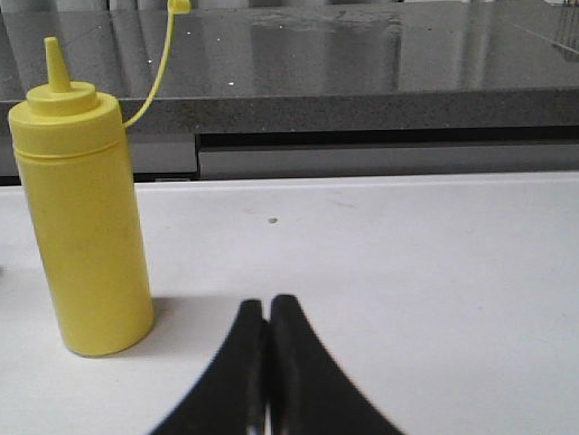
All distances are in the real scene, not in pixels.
direct distance the spot at pixel 180,301–the spot at pixel 62,284 ... 0.102 metres.
the spot at pixel 78,265 camera range ... 0.332 metres.
sensor-to-spot at pixel 52,288 distance ... 0.351 metres.
front-most of the spot at pixel 231,260, the spot at pixel 421,111 ... The spot at pixel 231,260.
